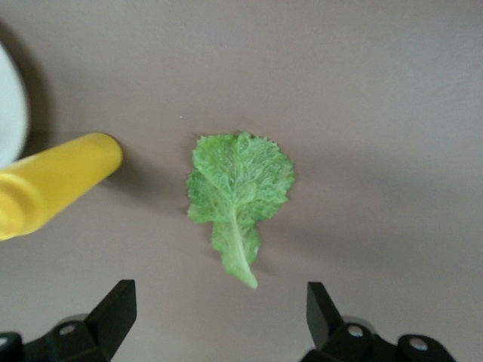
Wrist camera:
Question: One person says the lettuce at (240, 180) is left of the yellow squeeze bottle at (41, 184) in the camera view; another says right. Which word did the correct person use: left or right?
Answer: right

Question: If someone who confuses left with right were asked to point at the object on the right here, which would they point at, the lettuce at (240, 180) or the yellow squeeze bottle at (41, 184)?
Answer: the yellow squeeze bottle

Question: If the two were slid sideways, each keeping its distance from the camera, until they overlapped in the picture, which of the yellow squeeze bottle at (41, 184) or the lettuce at (240, 180) would be on top?
Answer: the yellow squeeze bottle

Question: Suppose a person claims the yellow squeeze bottle at (41, 184) is farther from the lens than the lettuce at (240, 180). Is that person wrong or right?
Answer: wrong

